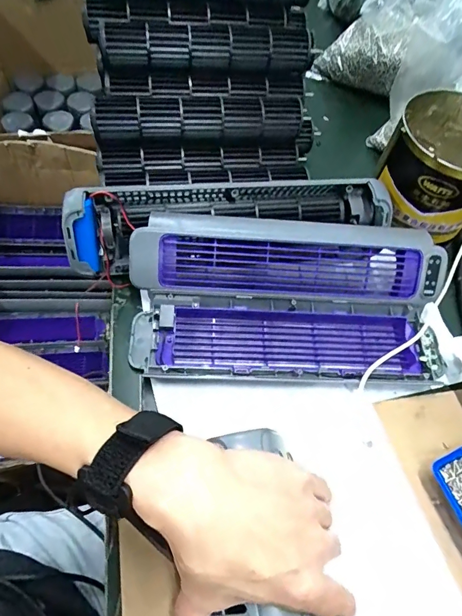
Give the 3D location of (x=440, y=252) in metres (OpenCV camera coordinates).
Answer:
(0.202, -0.053, 0.397)

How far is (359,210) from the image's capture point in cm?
41.9

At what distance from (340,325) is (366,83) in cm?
38.9

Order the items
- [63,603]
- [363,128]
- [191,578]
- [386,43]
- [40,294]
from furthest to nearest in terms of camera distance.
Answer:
[40,294], [363,128], [386,43], [63,603], [191,578]

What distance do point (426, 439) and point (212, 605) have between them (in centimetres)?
23.3

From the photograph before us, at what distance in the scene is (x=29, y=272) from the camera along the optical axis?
0.762 metres

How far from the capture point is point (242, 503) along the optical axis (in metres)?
0.221

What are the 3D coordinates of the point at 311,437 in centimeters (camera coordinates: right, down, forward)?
(7.2, 11.6, 36.9)

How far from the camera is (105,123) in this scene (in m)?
0.416

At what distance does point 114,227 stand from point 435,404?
13.55 inches

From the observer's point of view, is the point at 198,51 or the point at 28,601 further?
the point at 198,51

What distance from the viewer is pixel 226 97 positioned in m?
0.447

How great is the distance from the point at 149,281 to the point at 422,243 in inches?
10.31

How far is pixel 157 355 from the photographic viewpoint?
0.374m

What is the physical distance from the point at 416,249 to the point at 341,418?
17.6 centimetres

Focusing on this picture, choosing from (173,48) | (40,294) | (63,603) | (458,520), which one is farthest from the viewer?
(40,294)

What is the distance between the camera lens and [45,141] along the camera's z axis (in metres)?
0.702

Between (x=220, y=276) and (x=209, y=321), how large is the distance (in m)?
0.044

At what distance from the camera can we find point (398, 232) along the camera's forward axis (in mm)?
404

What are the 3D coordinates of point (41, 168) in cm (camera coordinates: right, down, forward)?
(-34.4, -25.4, 74.7)

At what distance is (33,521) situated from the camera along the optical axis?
46.5cm

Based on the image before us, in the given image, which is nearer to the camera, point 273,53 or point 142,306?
point 142,306

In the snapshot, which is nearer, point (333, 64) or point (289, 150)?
point (289, 150)
